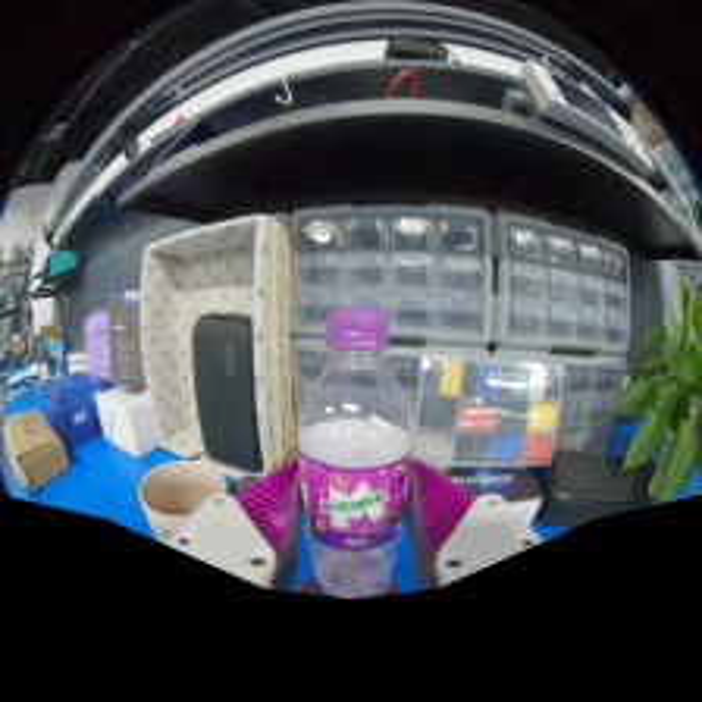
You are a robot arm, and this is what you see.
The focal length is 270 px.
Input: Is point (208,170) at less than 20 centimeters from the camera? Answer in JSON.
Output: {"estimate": false}
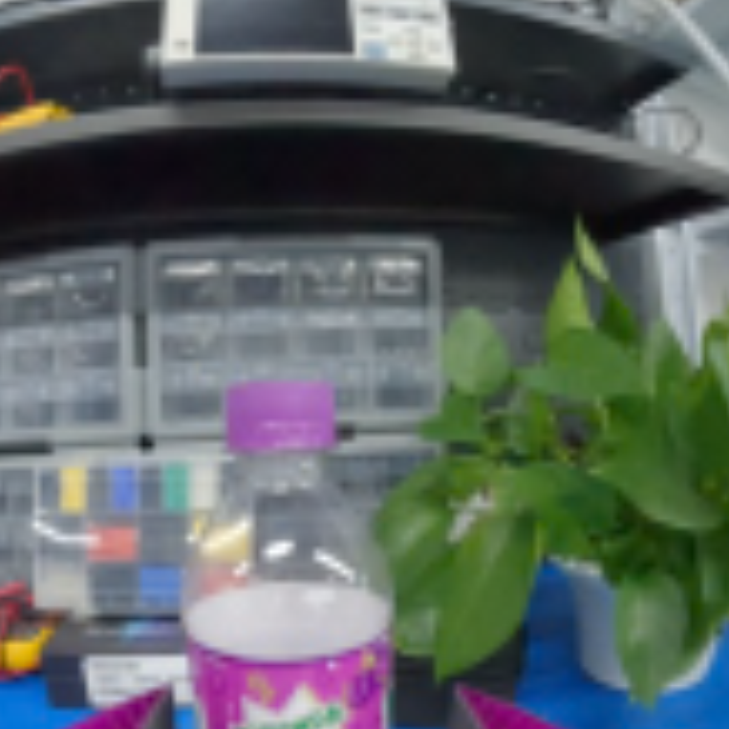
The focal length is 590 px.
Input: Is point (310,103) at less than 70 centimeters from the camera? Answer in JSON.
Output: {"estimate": true}
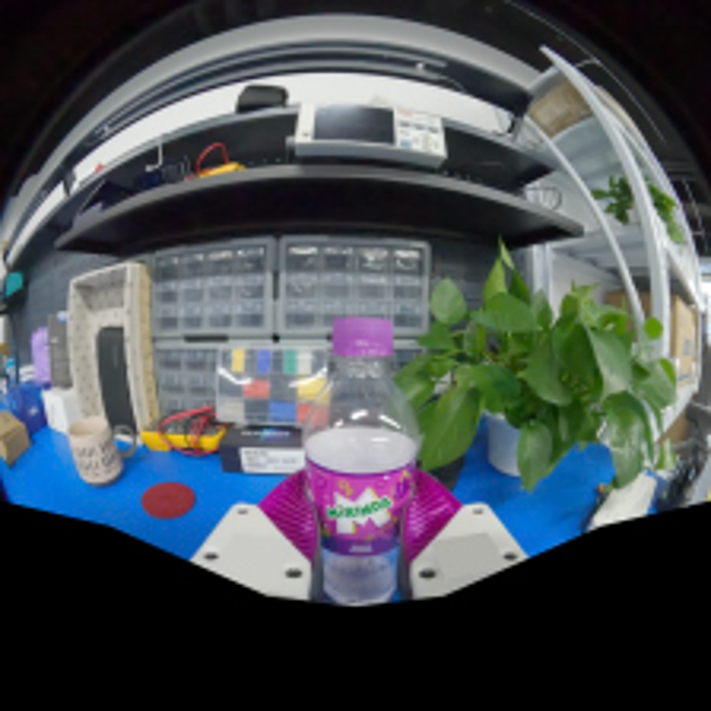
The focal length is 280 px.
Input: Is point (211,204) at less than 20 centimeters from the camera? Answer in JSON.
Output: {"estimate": false}
